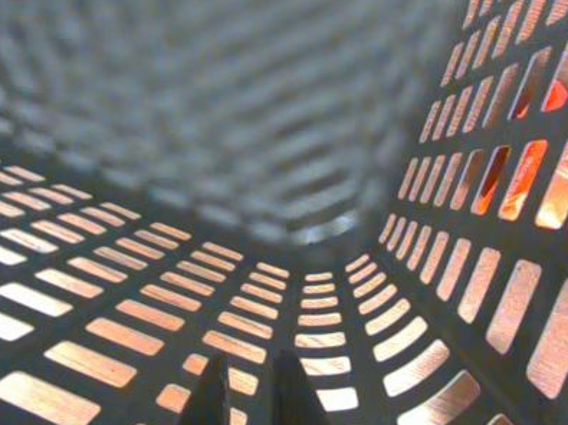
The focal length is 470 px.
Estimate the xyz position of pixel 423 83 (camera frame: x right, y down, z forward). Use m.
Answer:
(0.088, -0.082, 0.300)

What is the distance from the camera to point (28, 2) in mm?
321

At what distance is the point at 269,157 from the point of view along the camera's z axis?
0.31m

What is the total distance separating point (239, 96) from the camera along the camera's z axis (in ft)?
1.02

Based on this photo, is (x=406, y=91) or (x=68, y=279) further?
(x=406, y=91)

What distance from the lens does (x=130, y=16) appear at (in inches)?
12.40

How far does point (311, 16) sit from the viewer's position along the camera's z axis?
0.997 feet

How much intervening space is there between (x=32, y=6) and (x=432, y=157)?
29.3 centimetres

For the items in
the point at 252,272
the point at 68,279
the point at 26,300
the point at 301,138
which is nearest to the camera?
the point at 26,300

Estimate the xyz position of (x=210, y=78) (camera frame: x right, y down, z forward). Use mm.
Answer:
(-50, -91, 312)

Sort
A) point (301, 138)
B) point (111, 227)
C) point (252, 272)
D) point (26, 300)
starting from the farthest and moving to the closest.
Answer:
point (301, 138), point (252, 272), point (111, 227), point (26, 300)

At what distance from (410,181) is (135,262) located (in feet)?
0.53

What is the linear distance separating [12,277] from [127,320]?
0.05 meters

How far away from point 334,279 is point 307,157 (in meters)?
0.08

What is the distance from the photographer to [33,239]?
208 mm

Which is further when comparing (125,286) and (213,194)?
(213,194)

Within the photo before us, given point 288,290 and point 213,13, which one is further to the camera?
point 213,13

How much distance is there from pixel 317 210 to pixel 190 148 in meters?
0.10

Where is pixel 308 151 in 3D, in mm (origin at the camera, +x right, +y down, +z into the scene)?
(16, -40, 309)

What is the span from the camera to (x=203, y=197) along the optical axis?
1.040ft

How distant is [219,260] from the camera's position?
283 millimetres

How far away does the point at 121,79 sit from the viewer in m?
0.32
